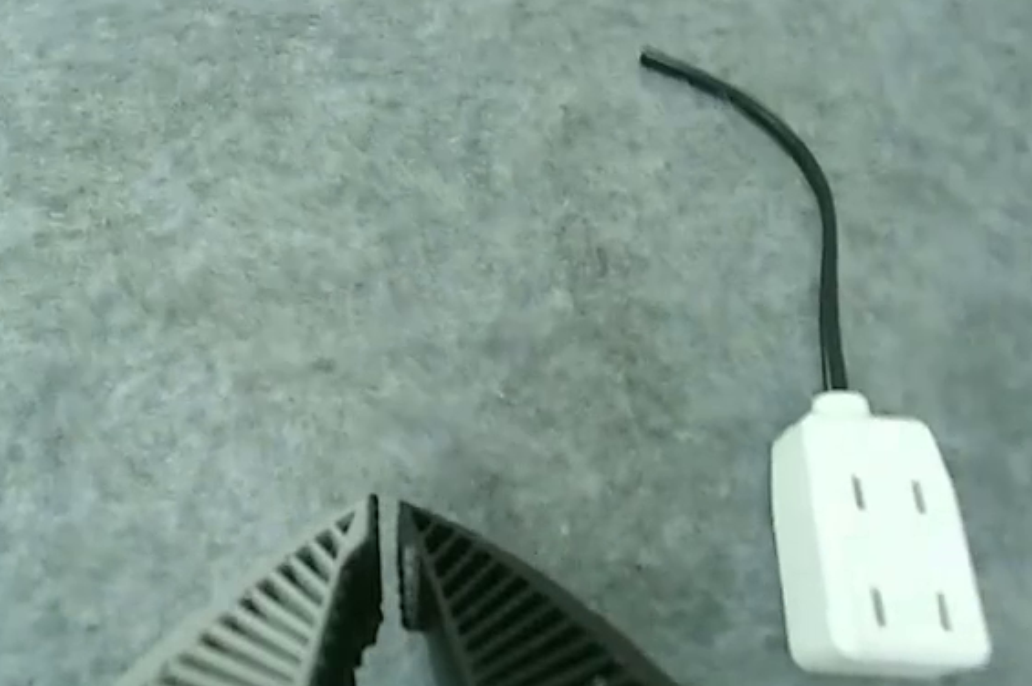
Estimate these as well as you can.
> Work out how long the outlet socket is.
~2.2 in
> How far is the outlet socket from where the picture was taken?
~5.9 in
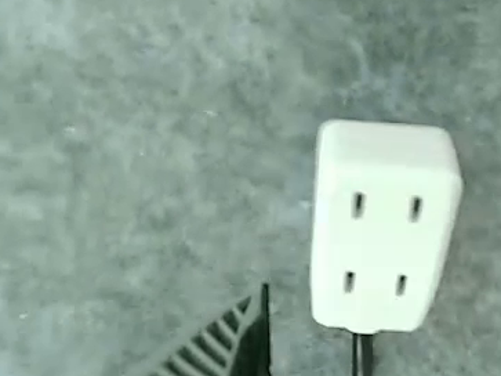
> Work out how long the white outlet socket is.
~1.9 in
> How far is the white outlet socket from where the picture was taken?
~5.3 in
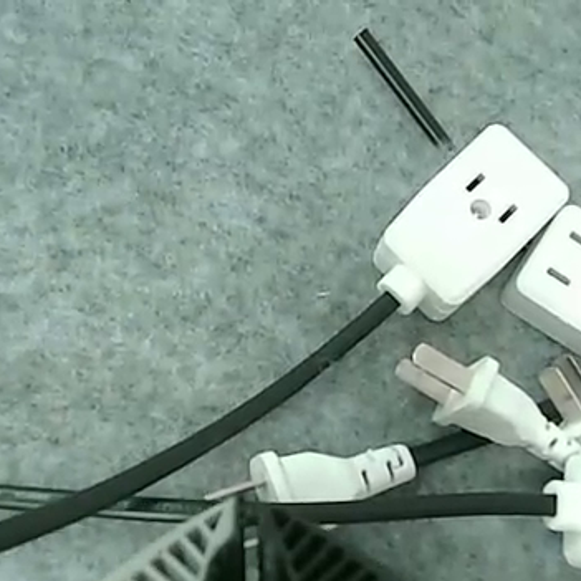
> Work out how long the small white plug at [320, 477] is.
~1.6 in
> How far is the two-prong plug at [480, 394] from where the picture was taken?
~7.1 in
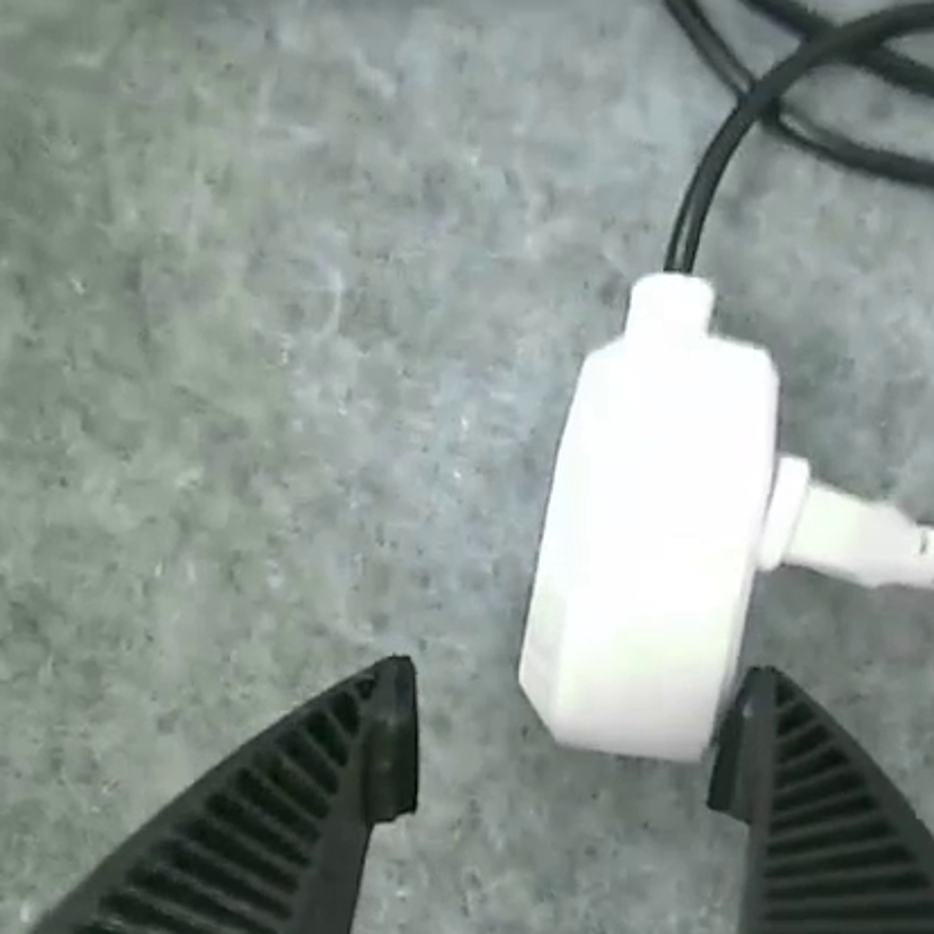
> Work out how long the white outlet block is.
~2.4 in
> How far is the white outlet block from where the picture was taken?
~4.7 in
